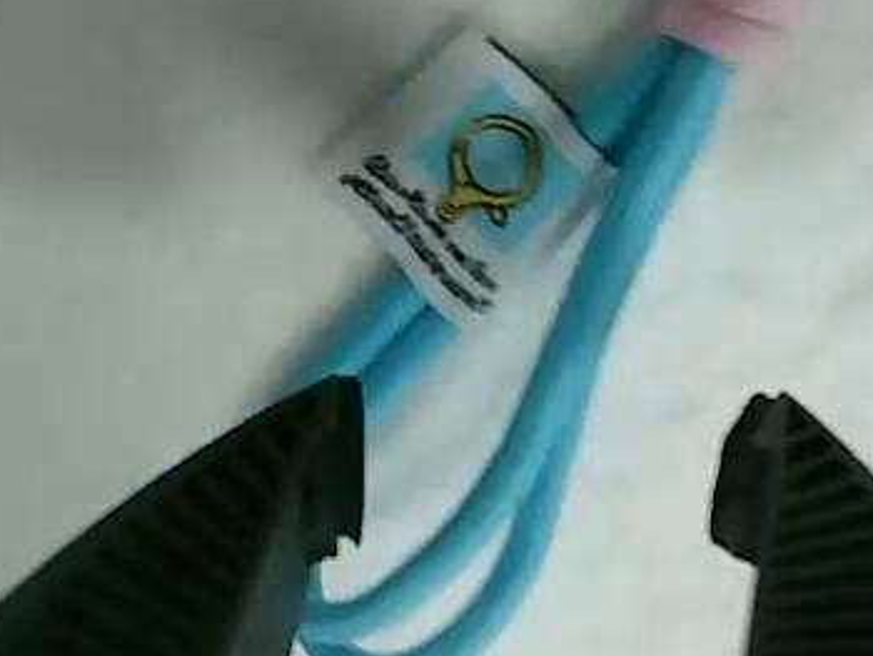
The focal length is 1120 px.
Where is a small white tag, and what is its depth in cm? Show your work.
Location: (470, 175)
Endpoints: (389, 250), (552, 99)
Apparent size = sqrt((552 - 389)^2 + (250 - 99)^2) = 222 px
Physical size ≈ 2.9 cm
Distance from the camera = focal length * physical size / apparent size = 1120 * 2.9 / 222 = 14.6 cm
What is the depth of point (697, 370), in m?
0.164
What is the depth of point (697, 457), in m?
0.169
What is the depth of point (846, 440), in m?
0.169
